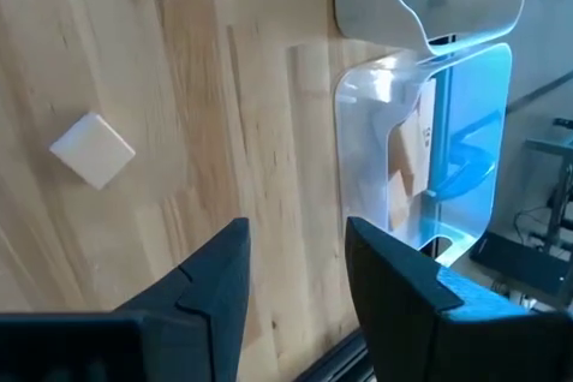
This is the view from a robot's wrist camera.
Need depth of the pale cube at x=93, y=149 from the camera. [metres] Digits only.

0.210

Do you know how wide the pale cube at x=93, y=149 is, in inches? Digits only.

1.3

